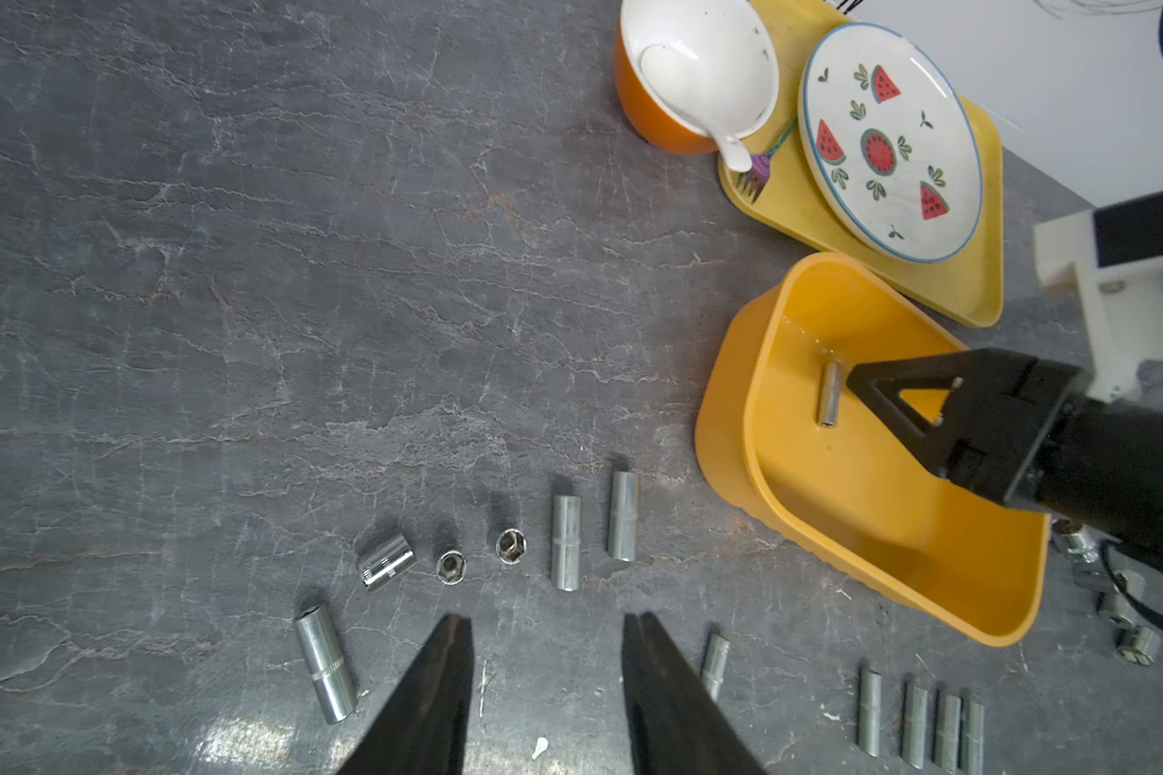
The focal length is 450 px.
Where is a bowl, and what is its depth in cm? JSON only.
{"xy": [686, 11], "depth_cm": 30.9}
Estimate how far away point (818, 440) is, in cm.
32.9
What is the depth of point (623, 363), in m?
0.296
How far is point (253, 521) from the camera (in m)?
0.221
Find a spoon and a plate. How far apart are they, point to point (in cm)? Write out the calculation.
Spoon: pixel (672, 72), depth ≈ 32.9 cm
Plate: pixel (891, 150), depth ≈ 39.9 cm
Difference in the image plane ≈ 21.5 cm
Depth difference = 39.9 - 32.9 = 7.0 cm
Total distance = √(difference in the image plane² + depth difference²) = √(21.5² + 7.0²) = 22.6 cm
